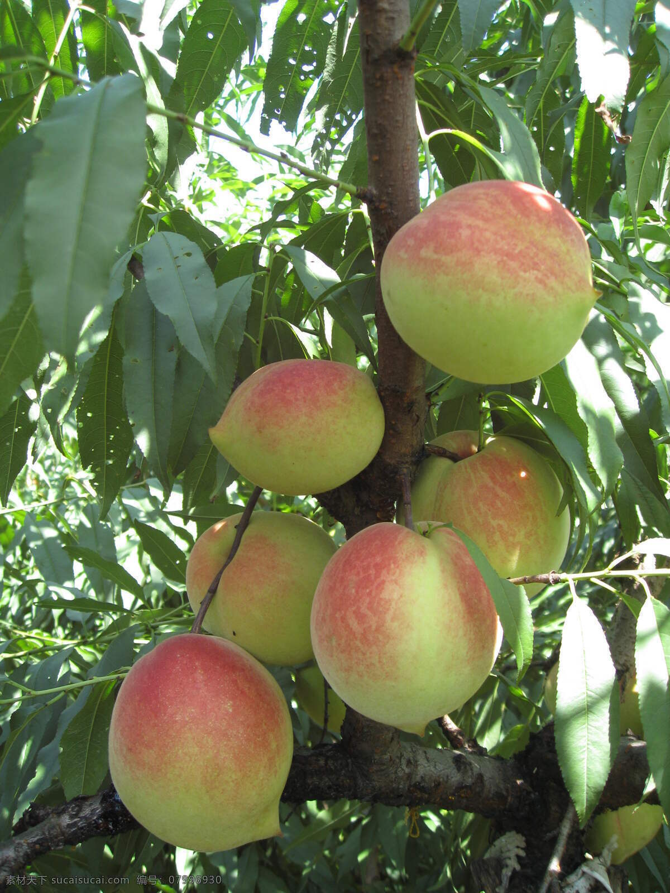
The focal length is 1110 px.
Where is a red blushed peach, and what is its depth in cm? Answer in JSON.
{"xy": [489, 282], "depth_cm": 42.5}
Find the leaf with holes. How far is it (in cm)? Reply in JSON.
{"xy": [105, 423], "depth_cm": 57.6}
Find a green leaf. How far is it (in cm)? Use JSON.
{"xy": [81, 203], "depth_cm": 34.6}
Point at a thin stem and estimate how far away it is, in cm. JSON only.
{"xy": [266, 153], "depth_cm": 42.6}
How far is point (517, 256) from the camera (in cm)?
43.1
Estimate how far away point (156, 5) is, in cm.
61.6
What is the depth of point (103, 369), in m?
0.57
